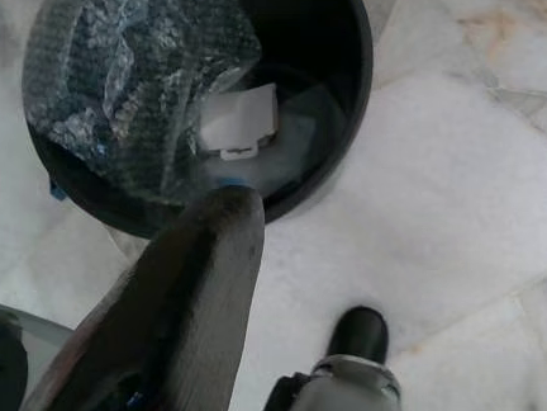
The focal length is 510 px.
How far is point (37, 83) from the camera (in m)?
0.413
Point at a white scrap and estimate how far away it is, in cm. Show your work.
Position in the image: (239, 119)
Opposite edges: (233, 91), (244, 158)
Apparent span = √((244 - 233)² + (158 - 91)²) = 68 px
Physical span ≈ 8.3 cm
Distance = focal length × physical span / apparent span = 510 × 8.3 / 68 = 62.2 cm
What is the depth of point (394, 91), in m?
0.662
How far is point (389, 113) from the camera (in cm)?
65.8
